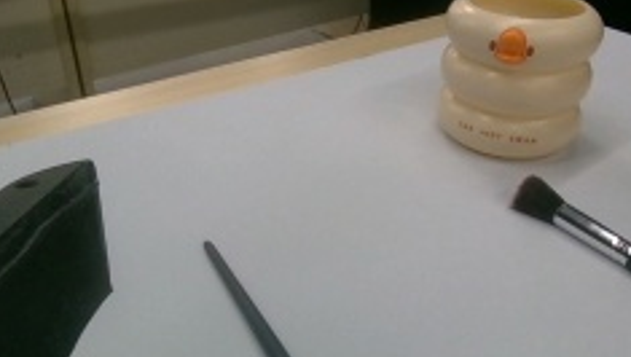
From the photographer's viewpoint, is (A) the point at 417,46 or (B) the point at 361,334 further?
(A) the point at 417,46

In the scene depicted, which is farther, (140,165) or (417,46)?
(417,46)

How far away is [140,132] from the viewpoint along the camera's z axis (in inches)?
16.98

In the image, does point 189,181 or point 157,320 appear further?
point 189,181

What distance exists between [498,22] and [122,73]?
140.9cm

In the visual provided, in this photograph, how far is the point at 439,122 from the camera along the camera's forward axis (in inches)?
17.60

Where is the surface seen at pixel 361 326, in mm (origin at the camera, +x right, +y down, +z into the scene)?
(21, 68, 275)

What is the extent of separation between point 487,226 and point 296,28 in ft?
5.346

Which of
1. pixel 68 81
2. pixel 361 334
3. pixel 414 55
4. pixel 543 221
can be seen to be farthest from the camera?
pixel 68 81

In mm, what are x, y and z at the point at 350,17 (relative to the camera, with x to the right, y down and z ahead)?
(121, -560, 1994)

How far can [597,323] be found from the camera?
277 millimetres

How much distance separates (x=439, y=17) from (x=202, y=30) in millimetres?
1093

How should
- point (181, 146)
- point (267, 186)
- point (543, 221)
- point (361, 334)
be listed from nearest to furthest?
point (361, 334) → point (543, 221) → point (267, 186) → point (181, 146)

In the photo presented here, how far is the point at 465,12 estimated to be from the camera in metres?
0.373

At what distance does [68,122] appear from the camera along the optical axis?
489mm

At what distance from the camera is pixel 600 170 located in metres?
0.389

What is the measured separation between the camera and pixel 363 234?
0.332 m

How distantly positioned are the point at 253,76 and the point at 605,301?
0.383 metres

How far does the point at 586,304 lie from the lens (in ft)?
0.939

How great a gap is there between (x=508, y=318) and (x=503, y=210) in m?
0.087

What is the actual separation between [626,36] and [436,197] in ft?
1.301

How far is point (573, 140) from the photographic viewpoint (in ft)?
1.389

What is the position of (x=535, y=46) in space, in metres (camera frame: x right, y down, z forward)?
(0.133, -0.080, 0.347)
